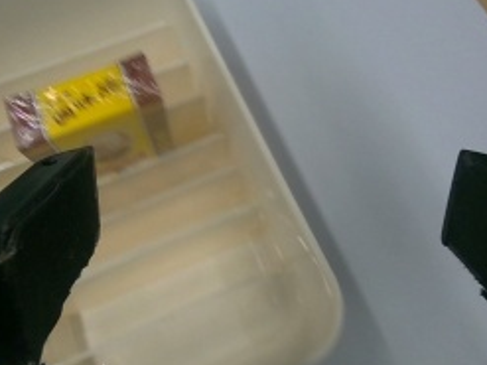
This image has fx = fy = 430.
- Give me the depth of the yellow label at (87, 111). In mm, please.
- 167 millimetres.
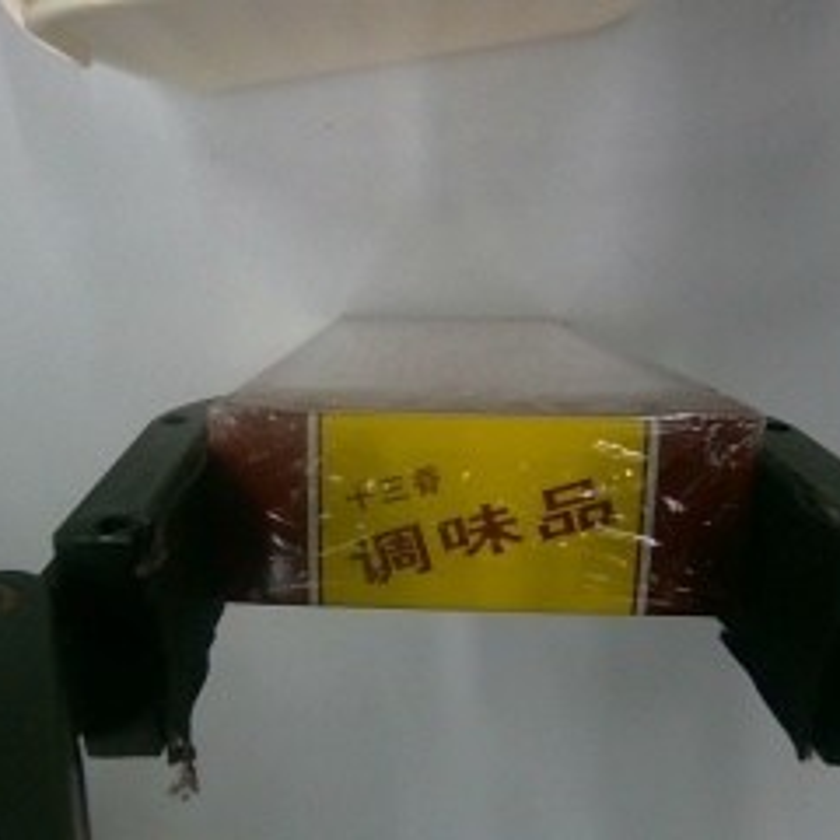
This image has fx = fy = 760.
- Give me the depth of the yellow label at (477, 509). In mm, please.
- 70 millimetres.
